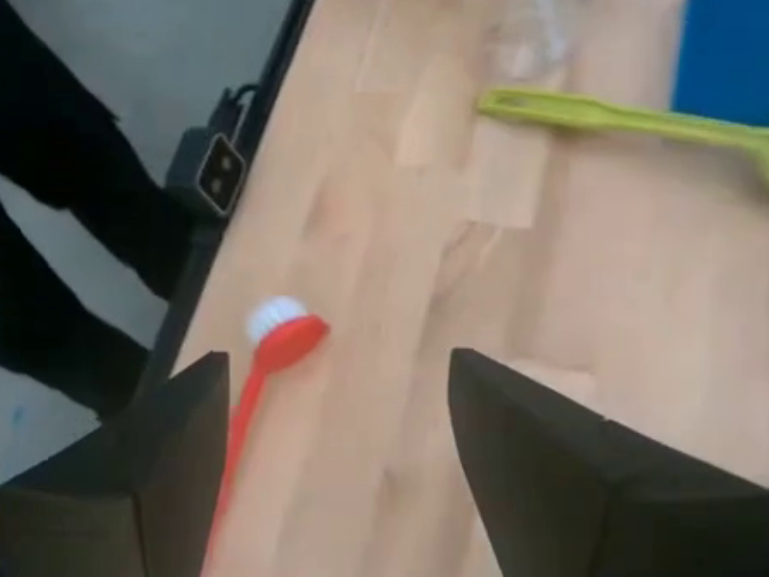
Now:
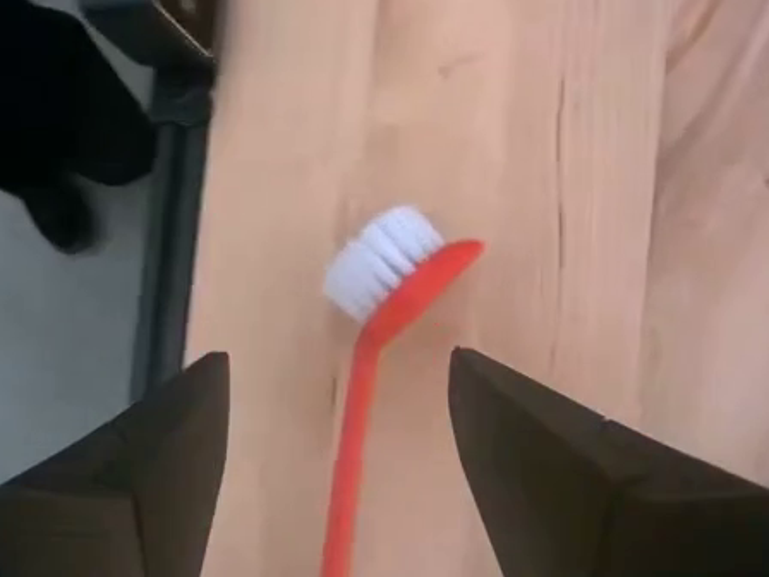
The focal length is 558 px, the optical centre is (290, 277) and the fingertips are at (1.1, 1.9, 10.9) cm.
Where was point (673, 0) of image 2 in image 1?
[450, 225]
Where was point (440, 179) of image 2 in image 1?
[322, 293]
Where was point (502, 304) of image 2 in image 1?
[340, 362]
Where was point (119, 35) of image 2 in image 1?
[178, 199]
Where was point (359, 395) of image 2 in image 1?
[249, 399]
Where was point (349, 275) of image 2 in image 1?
[255, 321]
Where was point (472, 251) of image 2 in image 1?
[323, 327]
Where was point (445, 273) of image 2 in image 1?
[307, 336]
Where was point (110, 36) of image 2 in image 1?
[176, 198]
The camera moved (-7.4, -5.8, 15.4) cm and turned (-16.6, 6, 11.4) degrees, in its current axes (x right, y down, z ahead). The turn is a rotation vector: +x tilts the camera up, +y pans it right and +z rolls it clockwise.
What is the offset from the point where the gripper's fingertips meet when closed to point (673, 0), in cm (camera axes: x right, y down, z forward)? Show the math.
In image 1: (450, 225)
Lens distortion: small
Without the rotation = (450, 225) rotated by (16.6, -6, -11.4) degrees = (368, 29)
Shift in x = 368 − 673 = -305 px
Pixels from centre = 368 − 290 = 78 px
Depth = (focal length × move right − pixels from centre × move ahead) ÷ shift = (558 × (-7.4) − 78 × 15.4) ÷ (-305) = (-4129.2 − 1201.2) ÷ (-305) = -5330.4 ÷ (-305) = 17.5 cm
Right of the camera ≈ 12.2 cm
Down from the camera ≈ -8.8 cm
From the fingertips = (right, down, depth) − fingertips = (12.2, -8.8, 17.5) − (1.1, 1.9, 10.9) = (11.1, -10.7, 6.6) cm
Between the fingers? no
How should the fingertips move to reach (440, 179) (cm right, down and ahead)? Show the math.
In image 1: (322, 293)
Lens distortion: small
Without the rotation = (322, 293) rotated by (16.6, -6, -11.4) degrees = (250, 128)
Shift in x = 250 − 440 = -190 px
Pixels from centre = 250 − 290 = -40 px
Depth = (focal length × move right − pixels from centre × move ahead) ÷ shift = (558 × (-7.4) − (-40) × 15.4) ÷ (-190) = (-4129.2 − (-616)) ÷ (-190) = -3513.2 ÷ (-190) = 18.5 cm
Right of the camera = (x − centre x) × depth ÷ focal length = (440 − 290) × 18.5 ÷ 558 = 5.0 cm
Down from the camera = (y − centre y) × depth ÷ focal length = (179 − 277) × 18.5 ÷ 558 = -3.2 cm
From the fingertips = (right, down, depth) − fingertips = (5.0, -3.2, 18.5) − (1.1, 1.9, 10.9) = (3.9, -5.1, 7.6) cm
Between the fingers? no
